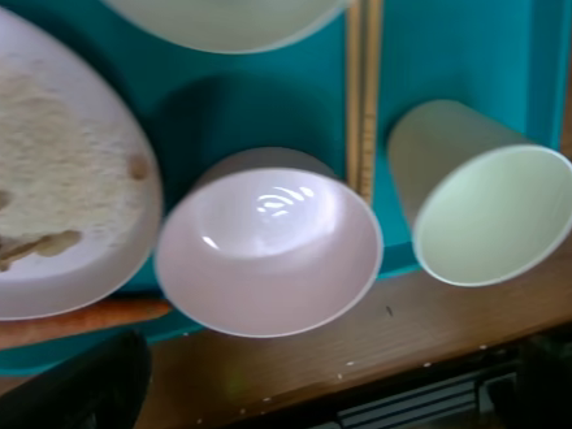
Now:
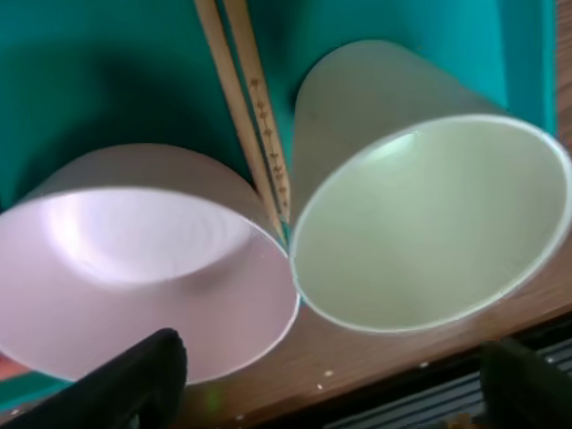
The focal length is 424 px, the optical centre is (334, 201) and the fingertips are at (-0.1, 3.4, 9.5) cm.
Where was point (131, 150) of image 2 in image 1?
[271, 150]
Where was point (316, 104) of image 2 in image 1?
[408, 137]
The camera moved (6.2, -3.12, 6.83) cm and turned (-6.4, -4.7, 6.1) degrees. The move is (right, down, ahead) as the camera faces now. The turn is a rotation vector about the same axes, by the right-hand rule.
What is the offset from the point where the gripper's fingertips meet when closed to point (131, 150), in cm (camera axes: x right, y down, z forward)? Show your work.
Match in image 1: (271, 150)
Lens distortion: small
Without the rotation = (271, 150) rotated by (6.4, 4.7, -6.1) degrees = (298, 107)
Parallax in x = 298 - 131 = 167 px
Pixels from centre = 298 - 334 = -36 px
Depth = (focal length * move right - pixels from centre * move ahead) / parallax = (424 * 6.2 - (-36) * 6.83) / 167 = (2628.8 - (-245.88)) / 167 = 2874.68 / 167 = 17.2 cm
Right of the camera = (x - centre x) * depth / focal length = (131 - 334) * 17.2 / 424 = -8.2 cm
Down from the camera = (y - centre y) * depth / focal length = (150 - 201) * 17.2 / 424 = -2.1 cm
Offset = (right, down, depth) - fingertips = (-8.2, -2.1, 17.2) - (-0.1, 3.4, 9.5) = (-8.1, -5.5, 7.7) cm
Would the fingertips close on that exact spot? no
